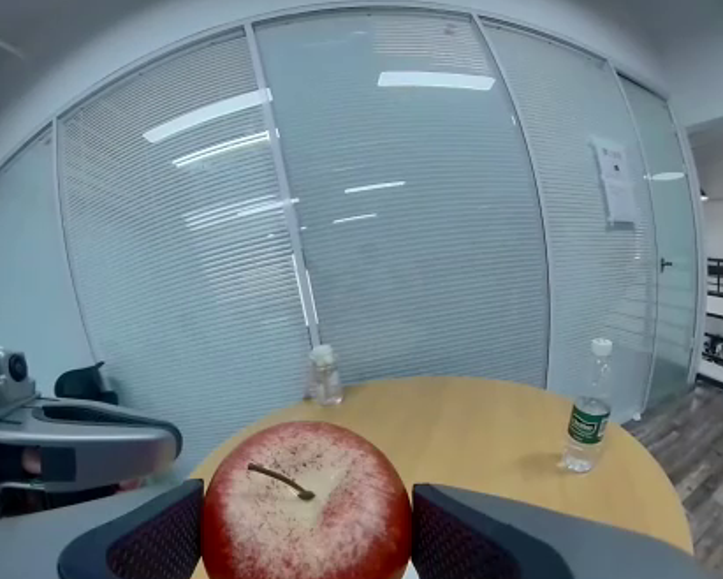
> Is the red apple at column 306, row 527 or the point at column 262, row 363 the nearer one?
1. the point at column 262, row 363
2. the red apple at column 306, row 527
2.
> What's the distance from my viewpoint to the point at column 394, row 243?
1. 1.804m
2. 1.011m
2.
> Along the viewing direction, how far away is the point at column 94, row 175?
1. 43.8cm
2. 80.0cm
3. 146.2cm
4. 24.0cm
2.
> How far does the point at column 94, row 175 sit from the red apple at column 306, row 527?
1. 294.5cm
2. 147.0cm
2.
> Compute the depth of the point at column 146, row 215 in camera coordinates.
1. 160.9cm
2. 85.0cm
2.
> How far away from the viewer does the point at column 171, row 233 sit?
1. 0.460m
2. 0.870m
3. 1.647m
2.
